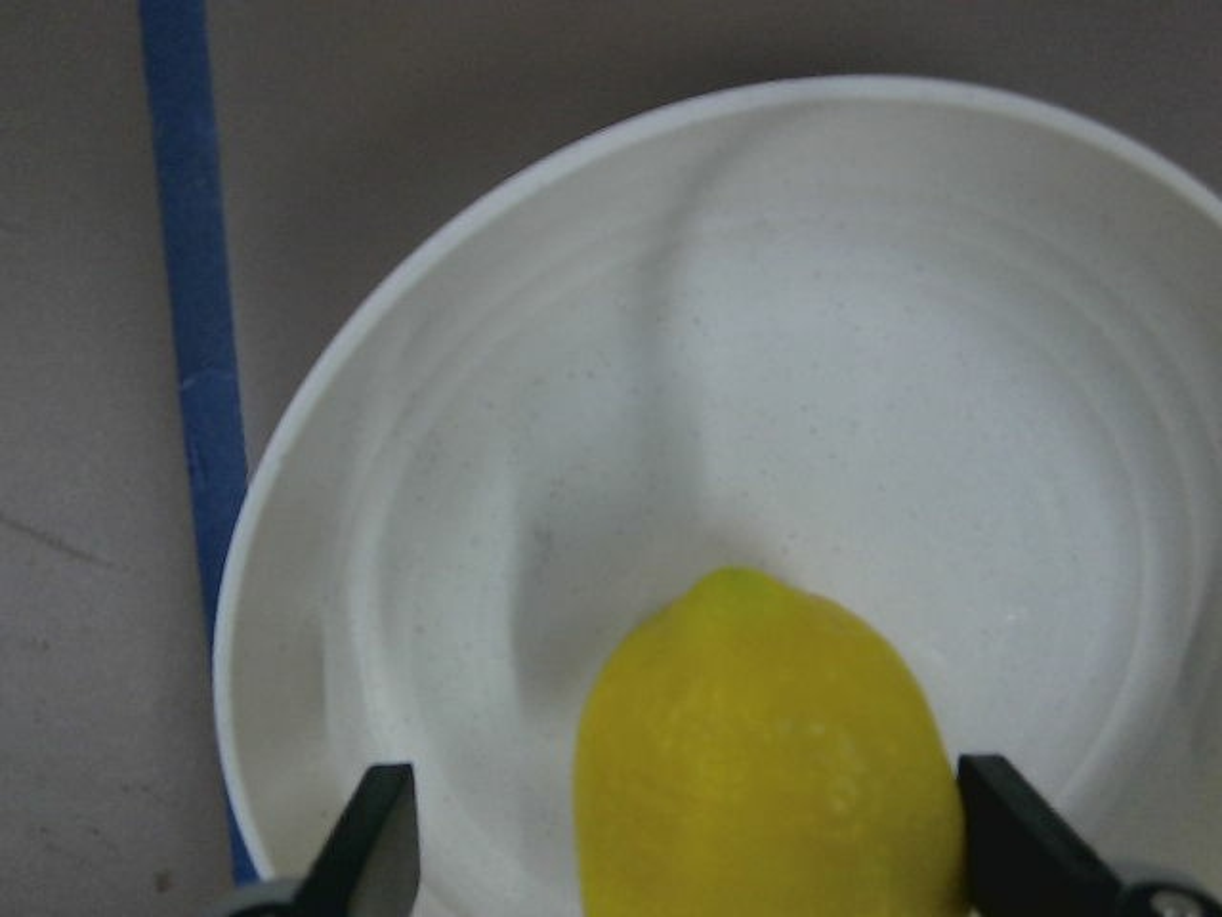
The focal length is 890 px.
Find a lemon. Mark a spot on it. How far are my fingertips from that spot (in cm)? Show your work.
Where the fingertips would meet: at (680, 778), depth: about 16.0 cm
Lemon: at (764, 765), depth: about 12.4 cm
Forward = object depth - fingertip depth = 12.4 - 16.0 = -3.6 cm
Right of the fingertips: about 0.9 cm
Down from the fingertips: about -1.5 cm
Distance = sqrt(forward^2 + right^2 + down^2) = sqrt((-3.6)^2 + 0.9^2 + (-1.5)^2) = 4.0 cm
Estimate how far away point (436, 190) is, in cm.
14.6
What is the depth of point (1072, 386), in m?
0.159
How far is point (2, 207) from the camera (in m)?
0.141
